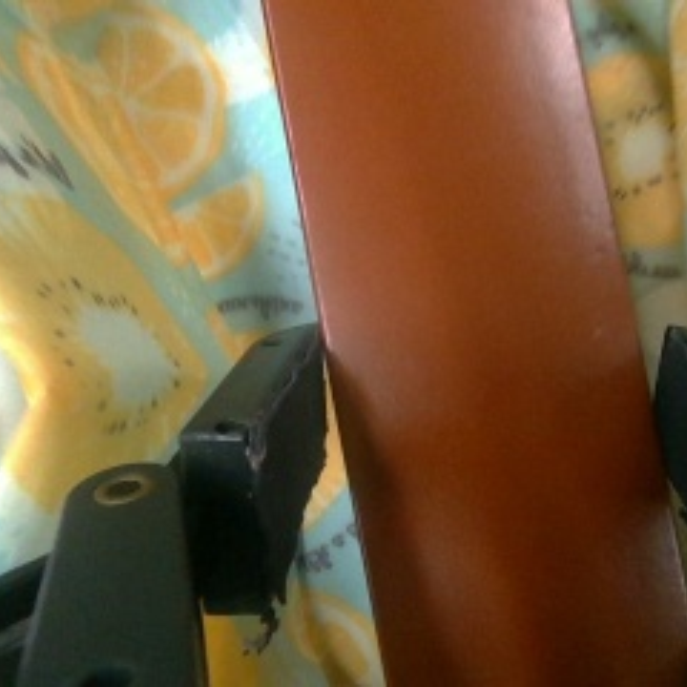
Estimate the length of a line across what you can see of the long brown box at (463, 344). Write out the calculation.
Actual span ≈ 4.5 cm
Edges: (329, 370), (630, 314)
Span in pixels = √((630 - 329)² + (370 - 314)²) = 306 px
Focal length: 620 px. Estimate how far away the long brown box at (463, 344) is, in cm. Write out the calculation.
Depth = focal length · actual span / span in pixels = 620 · 4.5 / 306 = 9.1 cm
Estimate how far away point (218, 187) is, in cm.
14.6
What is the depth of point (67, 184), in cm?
9.2
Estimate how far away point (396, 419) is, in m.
0.091
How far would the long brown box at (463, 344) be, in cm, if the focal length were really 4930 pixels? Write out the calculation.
Depth = focal length · actual span / span in pixels = 4930 · 4.5 / 306 = 72.5 cm
